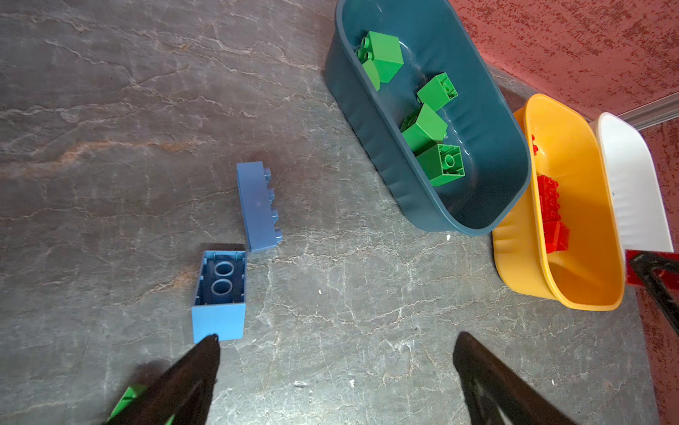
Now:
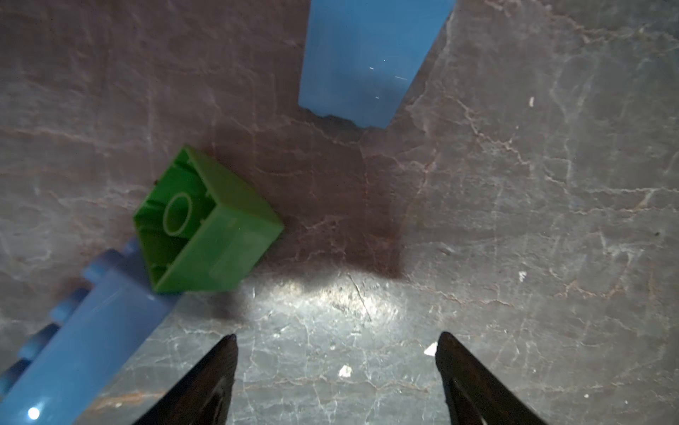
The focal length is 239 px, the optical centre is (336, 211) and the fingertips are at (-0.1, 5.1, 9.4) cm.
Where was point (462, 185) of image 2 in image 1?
[297, 344]
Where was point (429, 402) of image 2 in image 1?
out of view
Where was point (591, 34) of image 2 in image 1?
[336, 257]
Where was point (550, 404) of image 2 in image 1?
out of view
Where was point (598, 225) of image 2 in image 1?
[382, 336]
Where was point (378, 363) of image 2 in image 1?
out of view
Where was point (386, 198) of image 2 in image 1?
[255, 367]
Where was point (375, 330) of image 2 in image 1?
out of view
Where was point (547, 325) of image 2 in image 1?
[383, 409]
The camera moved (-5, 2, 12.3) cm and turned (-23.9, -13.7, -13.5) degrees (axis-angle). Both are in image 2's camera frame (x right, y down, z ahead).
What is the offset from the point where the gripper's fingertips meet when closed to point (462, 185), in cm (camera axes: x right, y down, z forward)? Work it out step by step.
Match in image 1: (297, 344)
Lens distortion: small
Corrected for the turn = (297, 344) rotated by (23.9, 13.7, 13.5) degrees = (341, 227)
Parallax in x = 341 − 462 = -121 px
Pixels from centre = 341 − 336 = 5 px
Depth = (focal length × move right − pixels from centre × move ahead) / parallax = (239 × (-5) − 5 × 12.3) / (-121) = (-1195 − 61.5) / (-121) = -1256.5 / (-121) = 10.4 cm
Right of the camera = (x − centre x) × depth / focal length = (462 − 336) × 10.4 / 239 = 5.5 cm
Down from the camera = (y − centre y) × depth / focal length = (185 − 211) × 10.4 / 239 = -1.1 cm
From the fingertips = (right, down, depth) − fingertips = (5.5, -1.1, 10.4) − (-0.1, 5.1, 9.4) = (5.6, -6.2, 1.0) cm
Between the fingers? no
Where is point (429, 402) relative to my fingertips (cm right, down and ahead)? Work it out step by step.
Match in image 1: out of view, so can't triangulate
Depth ≈ 13.9 cm
Right of the camera ≈ 5.4 cm
Down from the camera ≈ 10.4 cm
From the fingertips = (right, down, depth) − fingertips = (5.4, 10.4, 13.9) − (-0.1, 5.1, 9.4) = (5.5, 5.3, 4.5) cm
Between the fingers? no
